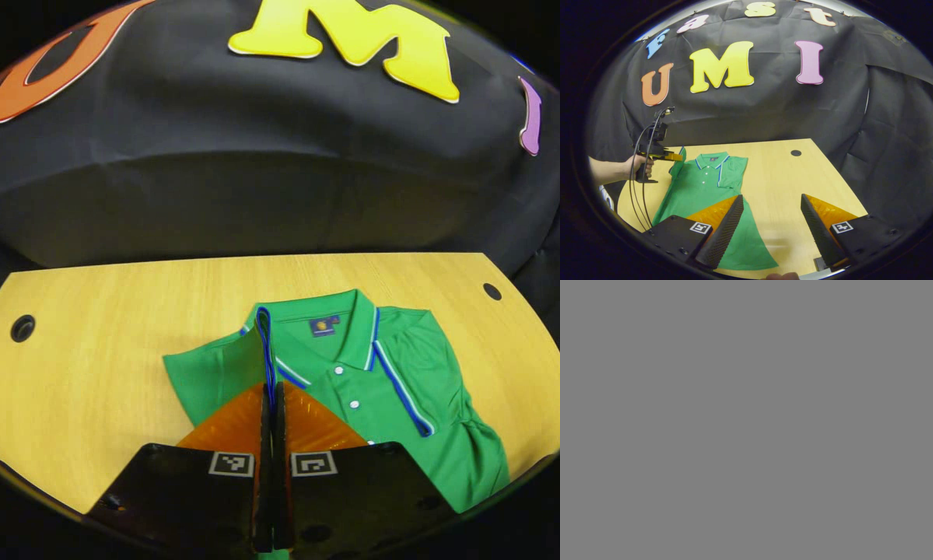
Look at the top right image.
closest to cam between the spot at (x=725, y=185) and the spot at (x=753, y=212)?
spot at (x=753, y=212)
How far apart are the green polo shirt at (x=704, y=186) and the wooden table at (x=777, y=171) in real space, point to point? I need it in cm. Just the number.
30.2
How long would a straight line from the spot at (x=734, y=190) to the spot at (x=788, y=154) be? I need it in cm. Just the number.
32.8
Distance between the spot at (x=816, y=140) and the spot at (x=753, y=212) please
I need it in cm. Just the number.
61.6
